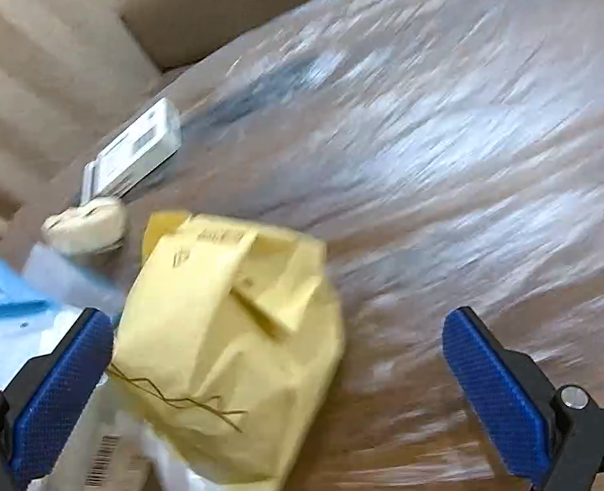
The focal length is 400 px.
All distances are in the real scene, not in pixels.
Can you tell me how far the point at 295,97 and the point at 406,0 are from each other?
0.323 feet

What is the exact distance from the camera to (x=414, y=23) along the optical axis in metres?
0.203

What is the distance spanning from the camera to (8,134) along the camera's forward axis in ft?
3.489

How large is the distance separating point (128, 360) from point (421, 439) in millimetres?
98

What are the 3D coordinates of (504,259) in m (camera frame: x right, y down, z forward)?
(0.073, 0.007, 0.132)

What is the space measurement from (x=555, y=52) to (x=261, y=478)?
0.215 metres

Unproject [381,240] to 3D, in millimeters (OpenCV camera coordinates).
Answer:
(32, -2, 162)

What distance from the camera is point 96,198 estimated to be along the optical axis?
0.920 feet

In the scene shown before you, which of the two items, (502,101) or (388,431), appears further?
(502,101)

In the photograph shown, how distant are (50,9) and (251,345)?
154.9 cm

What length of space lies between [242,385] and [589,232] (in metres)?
0.127

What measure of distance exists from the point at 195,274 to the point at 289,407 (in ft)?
0.166

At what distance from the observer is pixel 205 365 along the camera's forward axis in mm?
107

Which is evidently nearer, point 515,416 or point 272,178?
point 515,416

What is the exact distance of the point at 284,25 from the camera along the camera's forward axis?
0.271 m

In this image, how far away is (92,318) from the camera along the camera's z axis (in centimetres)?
10.1

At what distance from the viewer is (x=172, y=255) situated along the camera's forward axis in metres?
0.128

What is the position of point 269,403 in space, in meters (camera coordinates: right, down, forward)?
(-0.009, 0.048, 0.115)

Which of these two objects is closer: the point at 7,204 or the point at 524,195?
the point at 524,195

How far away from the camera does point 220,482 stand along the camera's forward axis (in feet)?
0.369

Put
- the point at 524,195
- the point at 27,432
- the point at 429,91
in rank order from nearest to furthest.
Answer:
the point at 27,432 → the point at 524,195 → the point at 429,91

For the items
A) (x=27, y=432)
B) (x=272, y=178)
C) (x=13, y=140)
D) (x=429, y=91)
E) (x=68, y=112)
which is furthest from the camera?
(x=68, y=112)

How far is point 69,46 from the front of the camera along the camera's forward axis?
3.809ft
